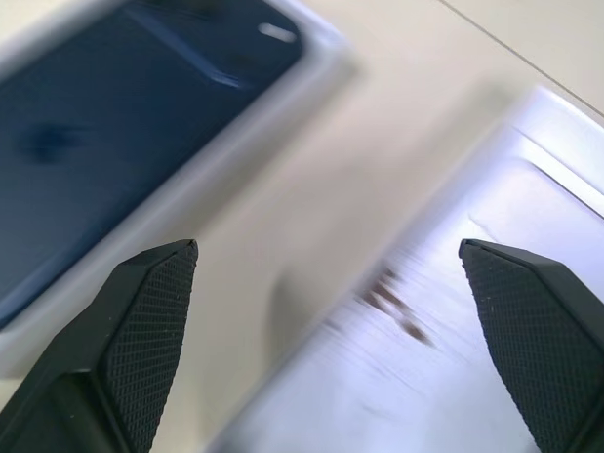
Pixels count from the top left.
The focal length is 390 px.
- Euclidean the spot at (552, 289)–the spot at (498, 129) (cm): 13
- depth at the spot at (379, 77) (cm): 18
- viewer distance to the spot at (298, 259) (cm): 15
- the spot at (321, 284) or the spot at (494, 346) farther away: spot at (321, 284)
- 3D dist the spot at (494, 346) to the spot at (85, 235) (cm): 12
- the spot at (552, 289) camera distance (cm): 7
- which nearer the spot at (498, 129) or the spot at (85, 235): spot at (85, 235)
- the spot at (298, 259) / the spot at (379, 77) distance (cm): 10
